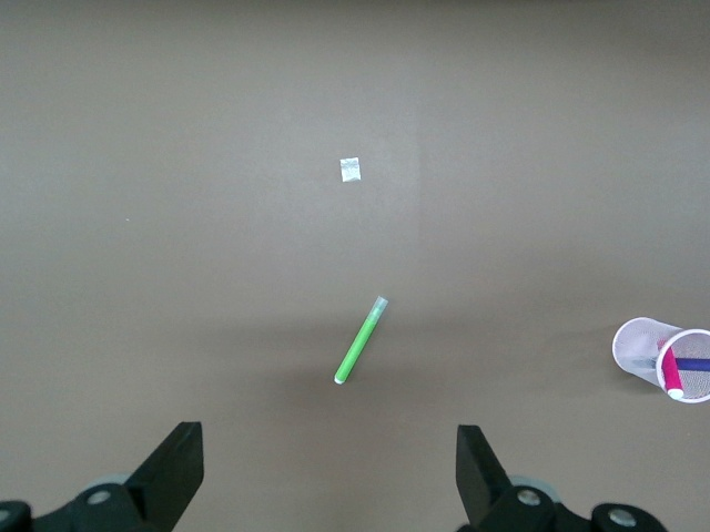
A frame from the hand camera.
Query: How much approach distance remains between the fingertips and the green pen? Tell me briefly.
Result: Close to 41.2 cm.
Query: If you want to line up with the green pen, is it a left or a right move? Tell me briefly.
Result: For the green pen, it's right.
